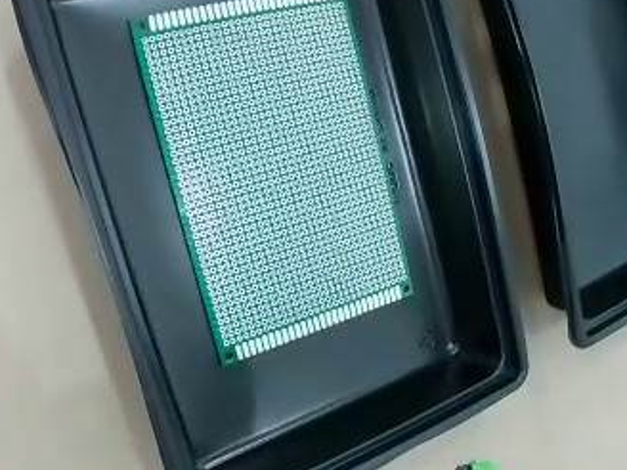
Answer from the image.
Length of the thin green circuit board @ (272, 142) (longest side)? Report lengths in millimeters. around 116 millimeters
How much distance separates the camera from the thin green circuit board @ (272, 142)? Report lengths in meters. around 0.226 meters
